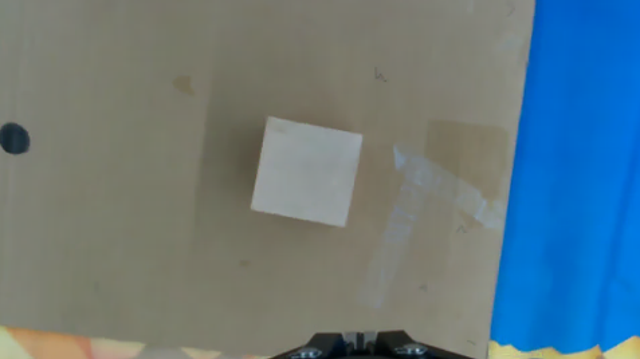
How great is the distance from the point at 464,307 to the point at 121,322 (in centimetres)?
24.7

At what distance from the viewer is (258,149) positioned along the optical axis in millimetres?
433

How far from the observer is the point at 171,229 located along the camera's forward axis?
43.8cm

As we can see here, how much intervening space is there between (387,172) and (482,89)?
90mm

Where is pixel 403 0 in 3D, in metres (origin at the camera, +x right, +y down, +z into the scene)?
(0.058, -0.126, 0.425)

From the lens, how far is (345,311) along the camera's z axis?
43.7cm

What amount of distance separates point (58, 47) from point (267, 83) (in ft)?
0.476

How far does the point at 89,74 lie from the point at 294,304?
21.5 cm

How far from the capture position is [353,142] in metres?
0.369

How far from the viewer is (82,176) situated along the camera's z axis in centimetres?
43.9

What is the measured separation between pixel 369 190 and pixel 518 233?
0.114m

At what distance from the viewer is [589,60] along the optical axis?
0.424m

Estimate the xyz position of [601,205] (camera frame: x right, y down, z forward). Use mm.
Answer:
(205, 19, 429)

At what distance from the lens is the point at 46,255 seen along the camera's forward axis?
44.3 cm

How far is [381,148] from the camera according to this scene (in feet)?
1.408

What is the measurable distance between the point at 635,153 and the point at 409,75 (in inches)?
6.84

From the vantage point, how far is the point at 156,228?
1.438 feet

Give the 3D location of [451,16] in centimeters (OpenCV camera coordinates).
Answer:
(9.3, -11.5, 42.4)
